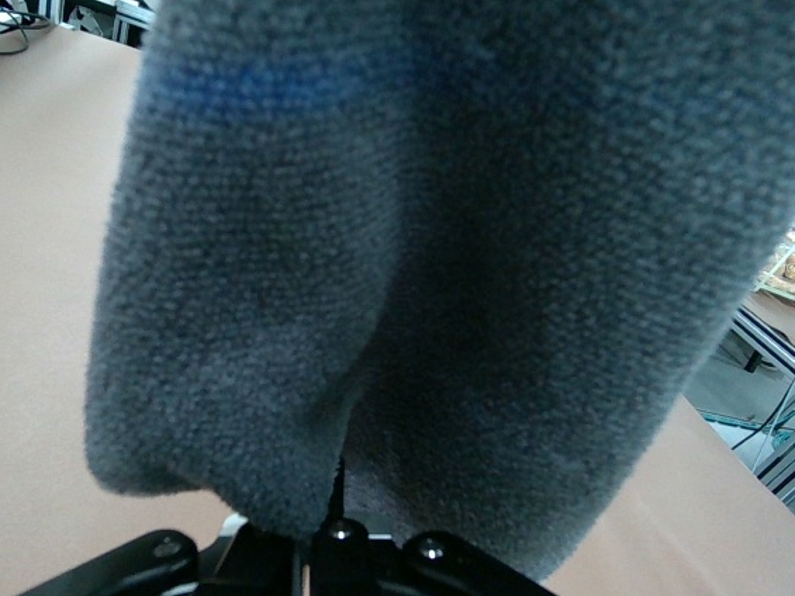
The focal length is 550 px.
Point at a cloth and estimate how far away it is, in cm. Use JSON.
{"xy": [429, 250], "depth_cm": 10.5}
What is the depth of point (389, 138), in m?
0.087
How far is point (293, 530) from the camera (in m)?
0.115
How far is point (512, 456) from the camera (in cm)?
11.5
